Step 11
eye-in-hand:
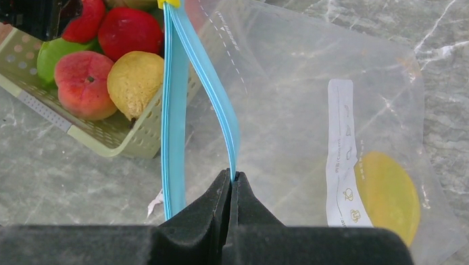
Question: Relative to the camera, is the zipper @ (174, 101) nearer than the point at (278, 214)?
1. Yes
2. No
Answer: 1. Yes

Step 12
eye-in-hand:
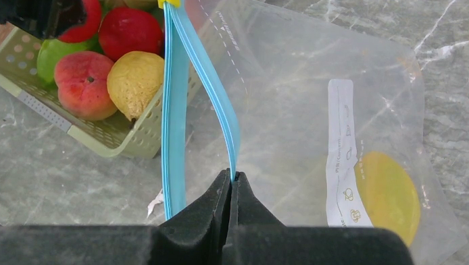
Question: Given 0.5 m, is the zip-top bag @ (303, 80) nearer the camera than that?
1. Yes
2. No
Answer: 1. Yes

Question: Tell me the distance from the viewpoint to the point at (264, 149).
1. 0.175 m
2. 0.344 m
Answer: 2. 0.344 m

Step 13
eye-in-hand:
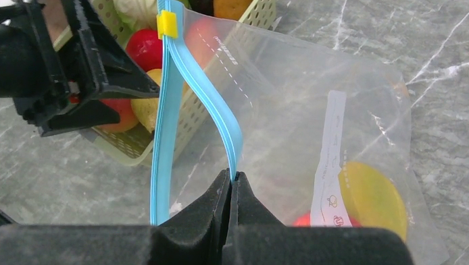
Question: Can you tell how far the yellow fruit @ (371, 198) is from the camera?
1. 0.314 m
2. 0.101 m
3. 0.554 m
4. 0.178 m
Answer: 1. 0.314 m

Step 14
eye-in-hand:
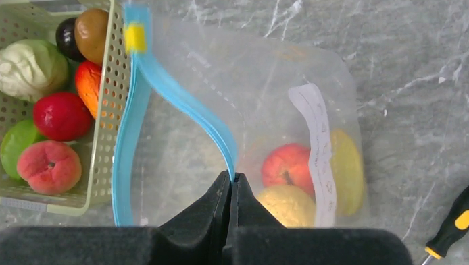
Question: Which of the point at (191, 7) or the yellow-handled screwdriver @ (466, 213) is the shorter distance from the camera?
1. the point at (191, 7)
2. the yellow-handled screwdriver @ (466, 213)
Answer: 2. the yellow-handled screwdriver @ (466, 213)

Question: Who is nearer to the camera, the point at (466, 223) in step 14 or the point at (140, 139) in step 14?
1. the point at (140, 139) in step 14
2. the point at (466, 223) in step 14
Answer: 2. the point at (466, 223) in step 14

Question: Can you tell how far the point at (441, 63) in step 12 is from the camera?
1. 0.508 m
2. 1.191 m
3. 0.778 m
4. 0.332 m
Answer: 4. 0.332 m

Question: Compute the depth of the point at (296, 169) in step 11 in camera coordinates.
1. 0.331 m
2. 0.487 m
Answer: 1. 0.331 m

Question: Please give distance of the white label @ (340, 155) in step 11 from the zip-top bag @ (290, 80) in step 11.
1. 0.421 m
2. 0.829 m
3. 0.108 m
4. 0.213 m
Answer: 3. 0.108 m

